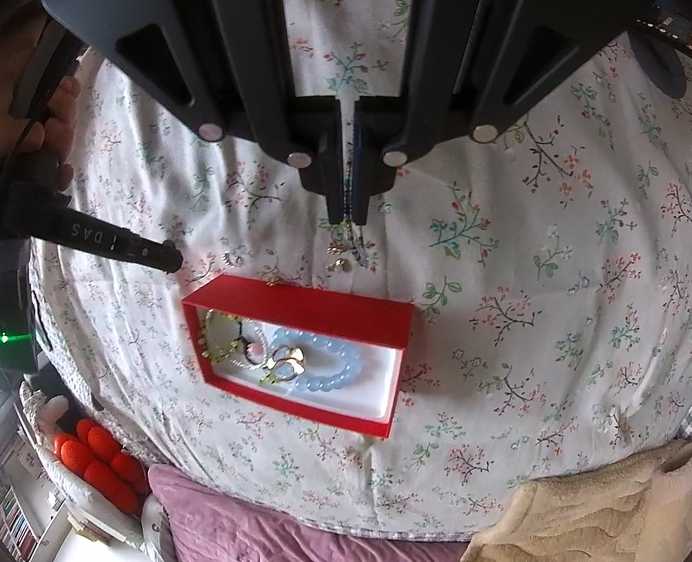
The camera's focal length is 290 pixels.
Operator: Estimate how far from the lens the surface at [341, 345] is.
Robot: about 19.9 cm
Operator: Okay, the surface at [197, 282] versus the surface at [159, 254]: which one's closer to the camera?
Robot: the surface at [159, 254]
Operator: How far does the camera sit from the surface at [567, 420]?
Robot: about 23.3 cm
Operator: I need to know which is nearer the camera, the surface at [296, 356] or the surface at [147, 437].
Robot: the surface at [296, 356]
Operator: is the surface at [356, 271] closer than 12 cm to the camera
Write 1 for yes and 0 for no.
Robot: 0
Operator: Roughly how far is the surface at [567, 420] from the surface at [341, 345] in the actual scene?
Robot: about 28.8 cm
